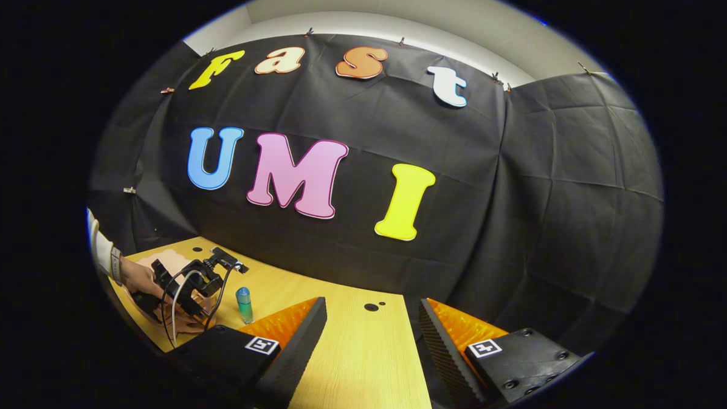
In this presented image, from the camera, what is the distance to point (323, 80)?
623 millimetres

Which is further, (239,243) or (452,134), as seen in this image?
(239,243)

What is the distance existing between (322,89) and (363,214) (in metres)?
0.582

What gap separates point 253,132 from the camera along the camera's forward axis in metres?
0.639

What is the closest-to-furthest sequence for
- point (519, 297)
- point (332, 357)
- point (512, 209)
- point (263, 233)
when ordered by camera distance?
point (332, 357) → point (519, 297) → point (512, 209) → point (263, 233)

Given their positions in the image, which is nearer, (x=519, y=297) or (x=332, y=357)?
(x=332, y=357)

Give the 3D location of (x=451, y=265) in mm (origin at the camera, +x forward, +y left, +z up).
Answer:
(683, -351, -272)

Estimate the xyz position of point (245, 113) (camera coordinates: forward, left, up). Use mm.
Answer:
(626, 504, 440)

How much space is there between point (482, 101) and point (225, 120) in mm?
1136

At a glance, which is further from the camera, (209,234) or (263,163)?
(209,234)

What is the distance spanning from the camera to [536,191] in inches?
18.88

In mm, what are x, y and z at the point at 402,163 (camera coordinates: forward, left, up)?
(646, -131, 162)

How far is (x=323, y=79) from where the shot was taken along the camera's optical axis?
62.2cm

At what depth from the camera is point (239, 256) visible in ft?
2.547

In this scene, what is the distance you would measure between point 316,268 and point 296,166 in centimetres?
45.6

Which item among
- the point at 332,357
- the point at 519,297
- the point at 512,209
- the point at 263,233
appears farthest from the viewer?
the point at 263,233

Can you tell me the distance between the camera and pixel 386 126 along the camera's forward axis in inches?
25.08

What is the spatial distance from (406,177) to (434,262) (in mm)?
385

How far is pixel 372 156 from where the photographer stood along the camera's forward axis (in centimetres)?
64.7

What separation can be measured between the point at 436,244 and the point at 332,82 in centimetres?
82.7

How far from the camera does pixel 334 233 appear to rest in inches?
27.29

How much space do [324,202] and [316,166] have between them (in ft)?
0.469

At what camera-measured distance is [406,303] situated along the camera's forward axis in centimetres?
72.4
